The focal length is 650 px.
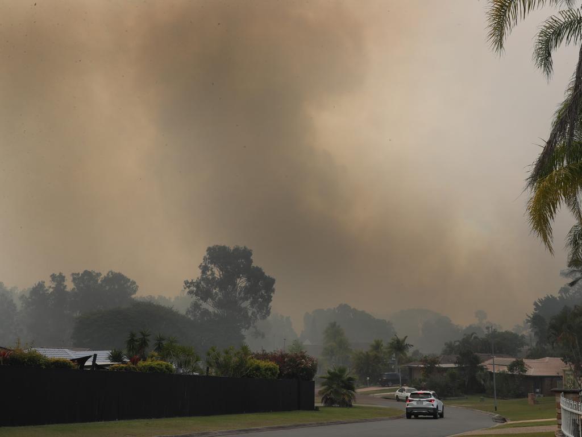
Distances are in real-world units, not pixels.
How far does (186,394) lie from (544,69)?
76.0ft

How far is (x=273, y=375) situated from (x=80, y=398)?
19710mm

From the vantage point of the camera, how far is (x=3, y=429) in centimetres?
2144

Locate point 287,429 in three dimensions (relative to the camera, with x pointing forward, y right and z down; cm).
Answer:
(2944, -14, 959)

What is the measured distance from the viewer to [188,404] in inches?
1329

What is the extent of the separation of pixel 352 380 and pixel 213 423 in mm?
28969

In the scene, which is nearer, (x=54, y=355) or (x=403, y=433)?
(x=403, y=433)

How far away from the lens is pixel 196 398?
3456 centimetres

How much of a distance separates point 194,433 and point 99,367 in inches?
711

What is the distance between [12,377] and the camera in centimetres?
2297

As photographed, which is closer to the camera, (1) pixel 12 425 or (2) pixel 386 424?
(1) pixel 12 425

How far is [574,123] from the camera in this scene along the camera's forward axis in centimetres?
1719

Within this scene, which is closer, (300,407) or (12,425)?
(12,425)

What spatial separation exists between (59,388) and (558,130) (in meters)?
19.9

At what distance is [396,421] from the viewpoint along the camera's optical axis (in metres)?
38.2

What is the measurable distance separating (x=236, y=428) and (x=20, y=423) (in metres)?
8.89

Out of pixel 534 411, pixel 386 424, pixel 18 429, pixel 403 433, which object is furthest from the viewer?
pixel 534 411

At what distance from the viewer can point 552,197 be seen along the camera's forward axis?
1623cm

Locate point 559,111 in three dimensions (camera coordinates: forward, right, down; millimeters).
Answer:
(22047, 9133, -3644)

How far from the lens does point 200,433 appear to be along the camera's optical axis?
2470cm

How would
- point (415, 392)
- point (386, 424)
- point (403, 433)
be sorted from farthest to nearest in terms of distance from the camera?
1. point (415, 392)
2. point (386, 424)
3. point (403, 433)

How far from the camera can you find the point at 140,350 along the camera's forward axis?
5731 cm

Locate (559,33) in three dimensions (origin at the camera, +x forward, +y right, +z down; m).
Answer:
(20.83, 8.63, -5.94)
